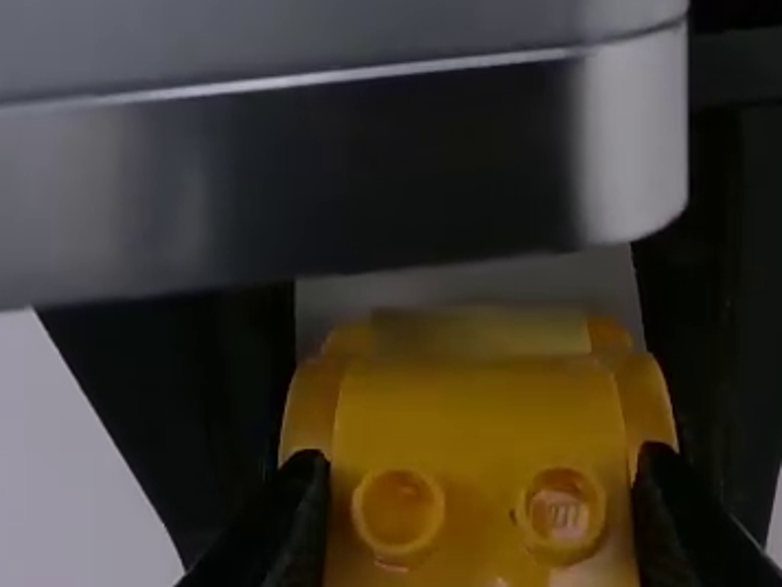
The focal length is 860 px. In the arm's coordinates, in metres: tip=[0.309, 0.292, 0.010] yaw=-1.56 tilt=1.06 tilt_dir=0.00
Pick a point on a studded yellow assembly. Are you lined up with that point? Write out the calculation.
Studded yellow assembly: at (480, 436)
Going straight down, the gripper lands at: (488, 498)
Gap right in the image ≈ -0.001 m
Gap up in the image ≈ 0.004 m
Image right, in the arm's axes = (cos(yaw), sin(yaw)) = (cos(-1.56), sin(-1.56)) = (0.011, -1.000)
Image up, in the arm's axes = (-sin(yaw), cos(yaw)) = (1.000, 0.011)
Move = gap right × image right + gap up × image up = -0.001 × (0.011, -1.000) + 0.004 × (1.000, 0.011) = (0.004, 0.001) m
Goal = tip + move = (0.309, 0.292) + (0.004, 0.001) = (0.313, 0.293) m
Length of the move = √(0.004² + 0.001²) = 0.004 m
Lined up (within 0.02 m)? 0.004 < 0.02, so yes
